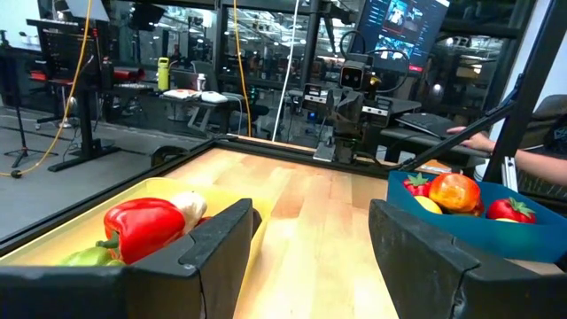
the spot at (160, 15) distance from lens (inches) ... 129.1
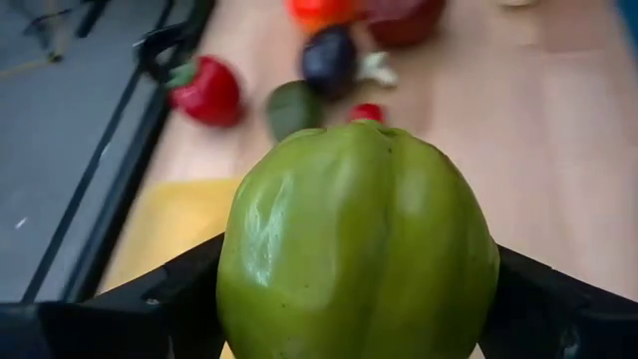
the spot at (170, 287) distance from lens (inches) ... 2.5
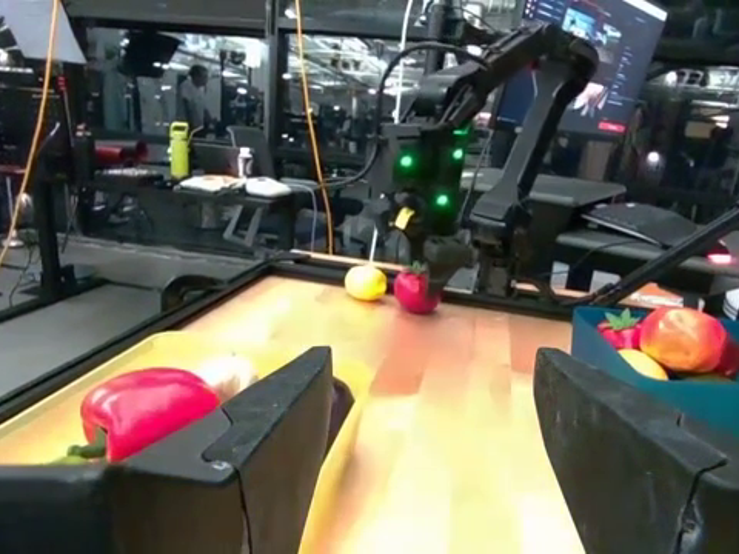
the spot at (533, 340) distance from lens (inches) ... 25.3
